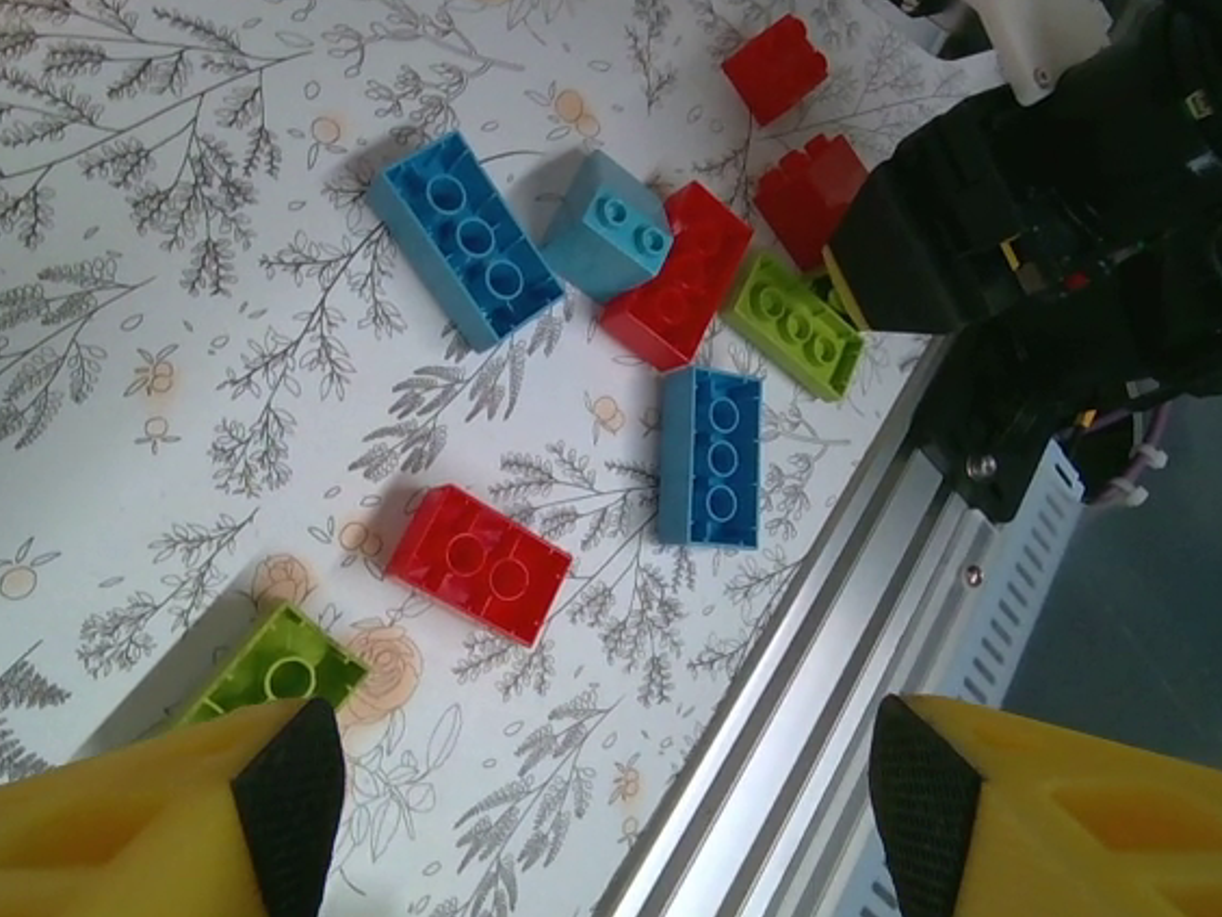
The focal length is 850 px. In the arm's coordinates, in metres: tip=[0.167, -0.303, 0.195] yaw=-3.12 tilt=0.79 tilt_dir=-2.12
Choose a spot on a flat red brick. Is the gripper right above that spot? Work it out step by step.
Flat red brick: pixel (477, 564)
Spot straight below the gripper: (324, 652)
Gap right in the picture: about 0.044 m
Gap up in the picture: about 0.024 m
Picture right, in the arm's axes = (cos(yaw), sin(yaw)) = (cos(-3.12), sin(-3.12)) = (-1.000, -0.022)
Picture up, in the arm's axes = (-sin(yaw), cos(yaw)) = (0.022, -1.000)
Move = gap right * picture right + gap up * picture up = 0.044 * (-1.000, -0.022) + 0.024 * (0.022, -1.000) = (-0.043, -0.025) m
Goal = tip + move = (0.167, -0.303) + (-0.043, -0.025) = (0.124, -0.328) m
Distance to move = sqrt((-0.043)^2 + (-0.025)^2) = 0.050 m
Lined up (within 0.02 m)? 0.050 >= 0.02, so no
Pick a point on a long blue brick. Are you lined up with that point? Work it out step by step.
Long blue brick: pixel (464, 237)
Spot straight below the gripper: (324, 652)
Gap right in the picture: about 0.040 m
Gap up in the picture: about 0.131 m
Picture right, in the arm's axes = (cos(yaw), sin(yaw)) = (cos(-3.12), sin(-3.12)) = (-1.000, -0.022)
Picture up, in the arm's axes = (-sin(yaw), cos(yaw)) = (0.022, -1.000)
Move = gap right * picture right + gap up * picture up = 0.040 * (-1.000, -0.022) + 0.131 * (0.022, -1.000) = (-0.037, -0.132) m
Goal = tip + move = (0.167, -0.303) + (-0.037, -0.132) = (0.130, -0.435) m
Distance to move = sqrt((-0.037)^2 + (-0.132)^2) = 0.137 m
Lined up (within 0.02 m)? 0.137 >= 0.02, so no
